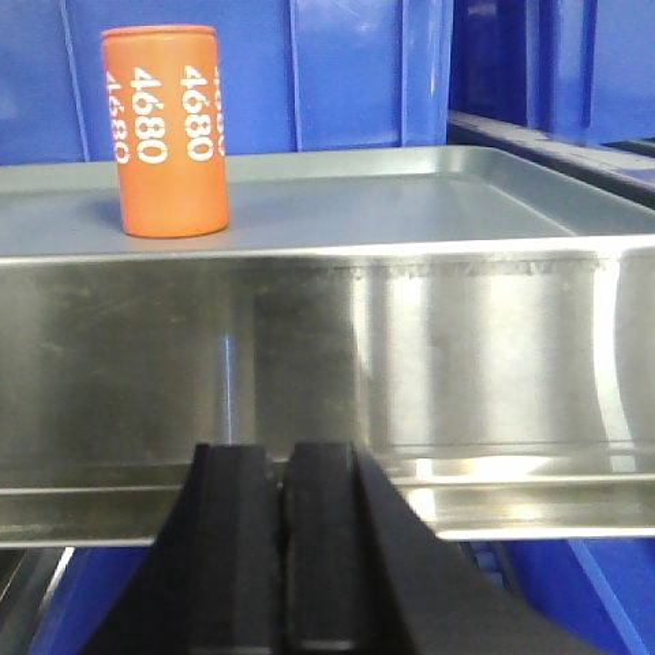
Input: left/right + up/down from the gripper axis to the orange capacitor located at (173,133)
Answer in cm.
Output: left 3.9 cm / up 3.7 cm
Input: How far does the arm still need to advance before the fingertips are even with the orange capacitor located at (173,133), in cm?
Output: 18.5 cm
